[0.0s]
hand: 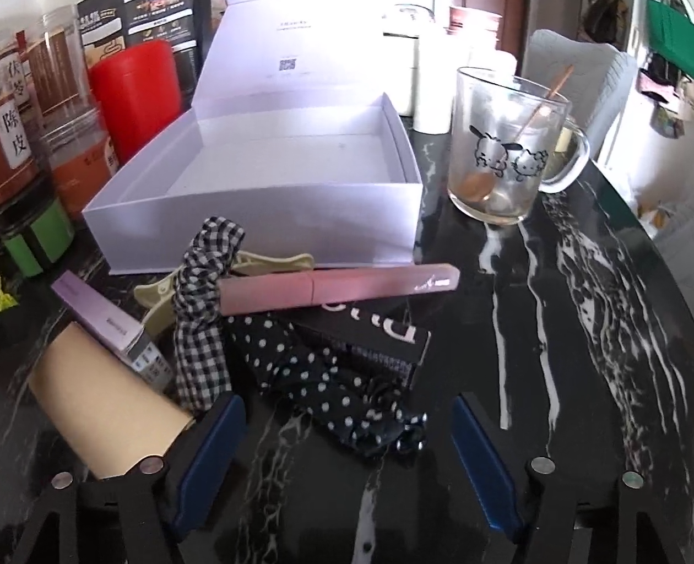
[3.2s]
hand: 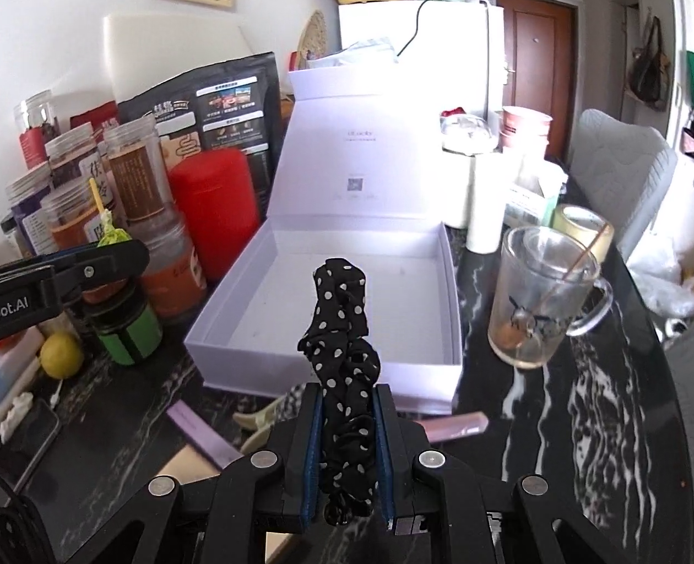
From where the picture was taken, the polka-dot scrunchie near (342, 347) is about 12.7 centimetres away.
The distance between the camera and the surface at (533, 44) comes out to 253.9 centimetres.
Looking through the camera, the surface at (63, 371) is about 27.6 centimetres away.
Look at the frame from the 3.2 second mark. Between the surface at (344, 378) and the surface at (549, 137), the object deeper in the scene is the surface at (549, 137).
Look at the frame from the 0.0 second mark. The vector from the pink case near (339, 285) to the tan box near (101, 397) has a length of 11.7 centimetres.
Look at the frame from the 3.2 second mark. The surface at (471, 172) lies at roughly 42.1 centimetres from the camera.
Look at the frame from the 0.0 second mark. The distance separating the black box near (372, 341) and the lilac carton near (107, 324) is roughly 11.6 centimetres.
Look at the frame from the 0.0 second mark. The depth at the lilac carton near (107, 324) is 11.9 centimetres.
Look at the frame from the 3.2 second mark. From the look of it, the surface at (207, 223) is 36.6 centimetres from the camera.
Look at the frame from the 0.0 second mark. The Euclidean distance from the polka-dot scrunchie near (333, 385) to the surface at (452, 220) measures 17.1 centimetres.
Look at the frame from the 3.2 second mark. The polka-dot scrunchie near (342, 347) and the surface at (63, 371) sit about 36.1 centimetres from each other.
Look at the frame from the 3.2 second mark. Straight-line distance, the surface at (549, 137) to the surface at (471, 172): 370.7 centimetres.
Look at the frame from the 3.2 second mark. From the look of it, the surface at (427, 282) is 38.4 centimetres from the camera.
